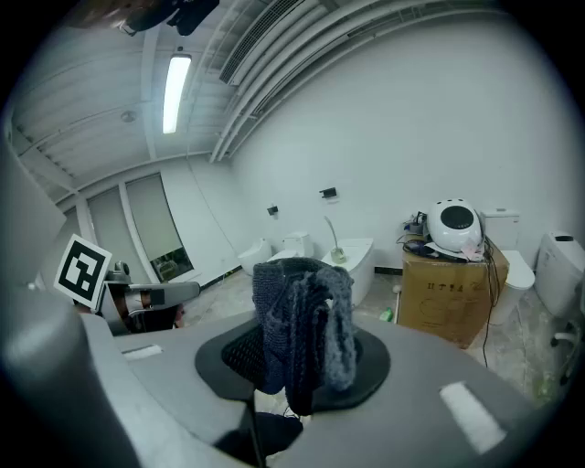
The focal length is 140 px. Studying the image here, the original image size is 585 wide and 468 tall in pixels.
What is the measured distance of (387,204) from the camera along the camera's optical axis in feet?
4.011

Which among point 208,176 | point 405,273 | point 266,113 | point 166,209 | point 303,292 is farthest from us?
point 208,176

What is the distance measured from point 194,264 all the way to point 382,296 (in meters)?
3.174

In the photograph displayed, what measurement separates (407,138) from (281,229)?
7.406 feet

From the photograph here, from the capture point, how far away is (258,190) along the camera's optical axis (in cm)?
261.2

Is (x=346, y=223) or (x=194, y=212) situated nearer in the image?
(x=346, y=223)

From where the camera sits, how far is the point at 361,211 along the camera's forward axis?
4.754 ft

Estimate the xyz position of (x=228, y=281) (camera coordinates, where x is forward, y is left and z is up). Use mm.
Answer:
(2642, 1321, -879)

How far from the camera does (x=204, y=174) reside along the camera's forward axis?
257.9 centimetres

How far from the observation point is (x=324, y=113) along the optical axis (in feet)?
4.039

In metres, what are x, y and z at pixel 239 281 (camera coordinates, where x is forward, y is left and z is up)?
(2.505, 1.040, -0.839)

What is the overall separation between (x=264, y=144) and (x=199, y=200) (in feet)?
5.769

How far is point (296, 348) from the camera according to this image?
65mm

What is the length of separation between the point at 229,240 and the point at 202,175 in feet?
5.207

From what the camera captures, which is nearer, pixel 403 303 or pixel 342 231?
pixel 403 303

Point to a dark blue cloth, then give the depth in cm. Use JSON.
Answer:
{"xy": [303, 324], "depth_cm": 7.0}

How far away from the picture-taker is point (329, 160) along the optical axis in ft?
4.794

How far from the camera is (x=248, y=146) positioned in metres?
2.311
